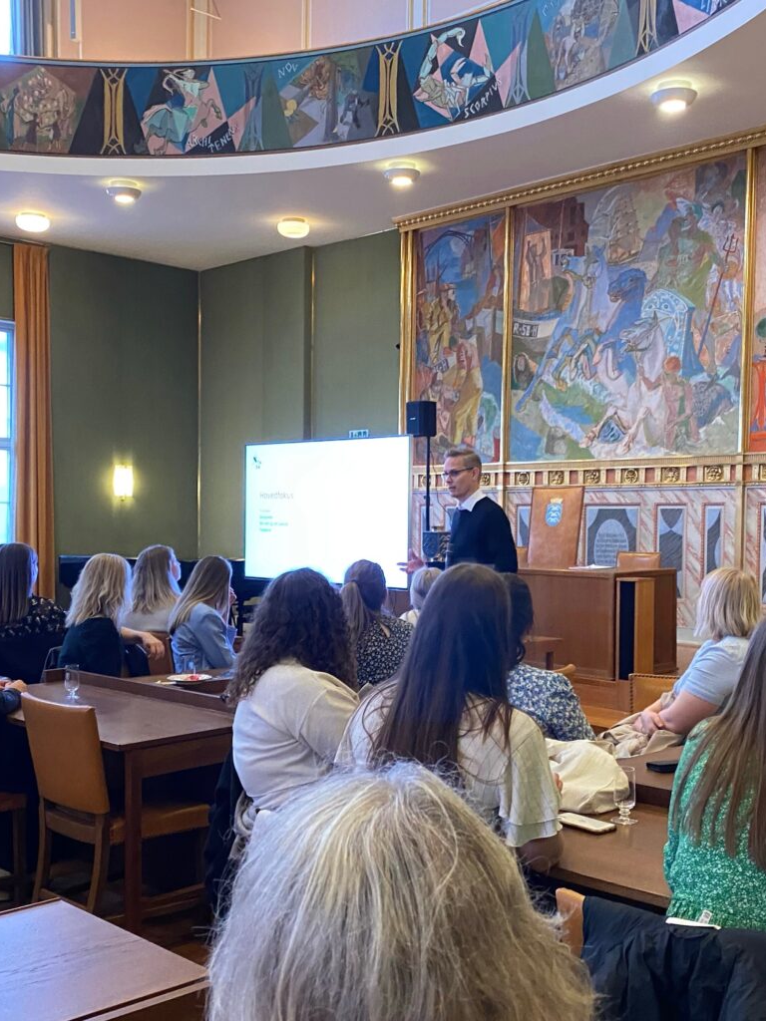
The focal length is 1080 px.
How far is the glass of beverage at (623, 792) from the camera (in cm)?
292.5
